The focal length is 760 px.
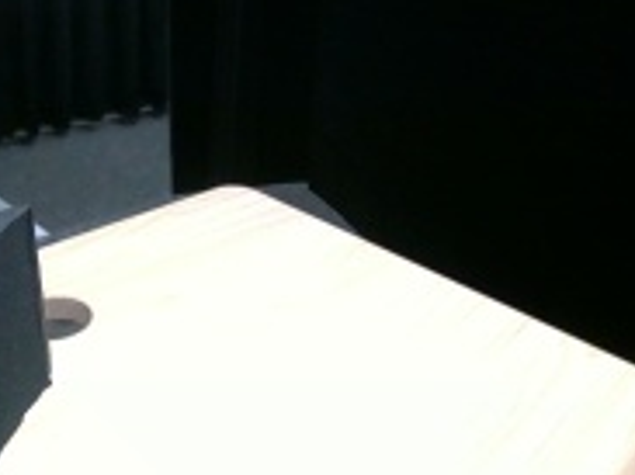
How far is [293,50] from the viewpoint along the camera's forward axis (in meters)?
1.760

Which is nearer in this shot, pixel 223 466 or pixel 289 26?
pixel 223 466

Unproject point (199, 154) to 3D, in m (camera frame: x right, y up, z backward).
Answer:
(-0.288, 0.206, -1.847)

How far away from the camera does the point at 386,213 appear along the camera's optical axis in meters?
1.713

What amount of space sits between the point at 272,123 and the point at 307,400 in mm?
1404

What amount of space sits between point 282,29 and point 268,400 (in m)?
1.389

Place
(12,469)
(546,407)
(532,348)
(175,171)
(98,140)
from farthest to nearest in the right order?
(98,140), (175,171), (532,348), (546,407), (12,469)

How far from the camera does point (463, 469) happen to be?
1.368ft

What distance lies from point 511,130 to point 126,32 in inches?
66.61

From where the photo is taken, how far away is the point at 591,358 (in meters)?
0.520

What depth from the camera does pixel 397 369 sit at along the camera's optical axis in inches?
19.18

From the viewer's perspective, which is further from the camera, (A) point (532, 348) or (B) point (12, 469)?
(A) point (532, 348)

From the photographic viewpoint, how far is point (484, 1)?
136.7 cm

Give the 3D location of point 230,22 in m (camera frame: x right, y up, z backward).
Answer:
(-0.193, 0.483, -1.664)

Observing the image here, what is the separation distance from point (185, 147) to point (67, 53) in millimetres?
914

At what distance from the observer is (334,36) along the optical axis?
1704 millimetres

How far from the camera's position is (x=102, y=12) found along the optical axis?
2541 millimetres

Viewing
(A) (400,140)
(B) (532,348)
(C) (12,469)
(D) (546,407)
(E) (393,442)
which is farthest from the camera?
(A) (400,140)

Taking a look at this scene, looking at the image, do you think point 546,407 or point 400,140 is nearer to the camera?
point 546,407

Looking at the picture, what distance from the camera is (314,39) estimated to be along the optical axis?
5.793 feet

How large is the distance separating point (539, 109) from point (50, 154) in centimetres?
170.1

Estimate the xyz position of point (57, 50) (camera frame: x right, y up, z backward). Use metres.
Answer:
(-0.856, 0.619, -2.461)

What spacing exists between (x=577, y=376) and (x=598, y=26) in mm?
885
